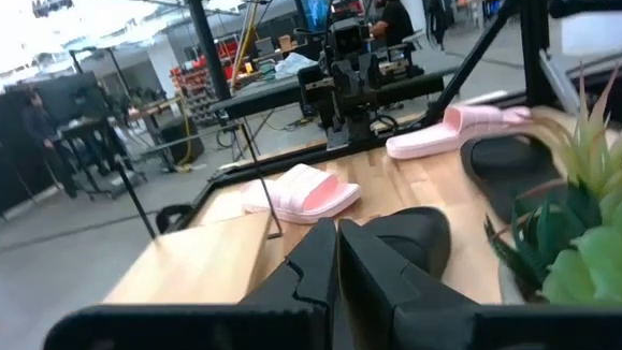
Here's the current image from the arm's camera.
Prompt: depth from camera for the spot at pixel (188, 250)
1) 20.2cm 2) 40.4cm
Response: 2

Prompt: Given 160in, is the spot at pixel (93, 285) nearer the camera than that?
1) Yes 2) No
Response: 1

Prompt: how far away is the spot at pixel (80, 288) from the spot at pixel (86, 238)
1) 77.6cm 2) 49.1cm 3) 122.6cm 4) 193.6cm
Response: 1

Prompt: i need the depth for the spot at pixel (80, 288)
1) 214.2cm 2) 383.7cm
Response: 1

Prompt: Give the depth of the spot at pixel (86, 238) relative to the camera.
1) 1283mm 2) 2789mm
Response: 2

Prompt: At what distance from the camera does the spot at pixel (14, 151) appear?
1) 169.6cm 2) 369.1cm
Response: 2

